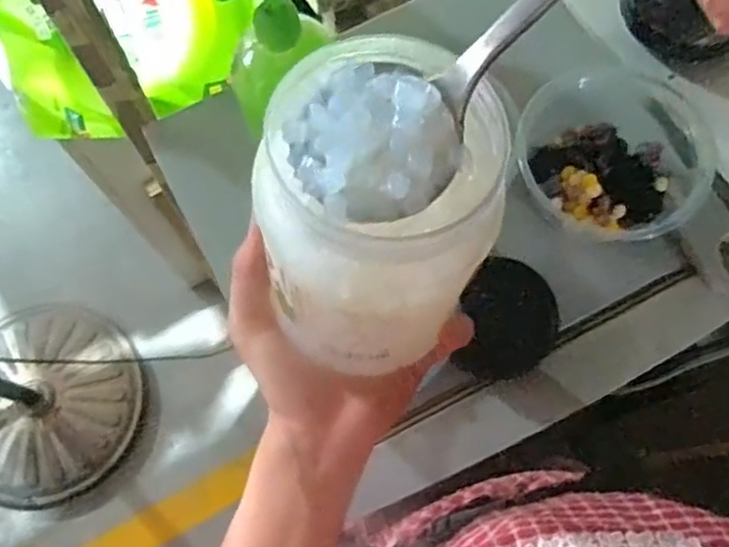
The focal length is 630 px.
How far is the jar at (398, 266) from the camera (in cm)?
26.5
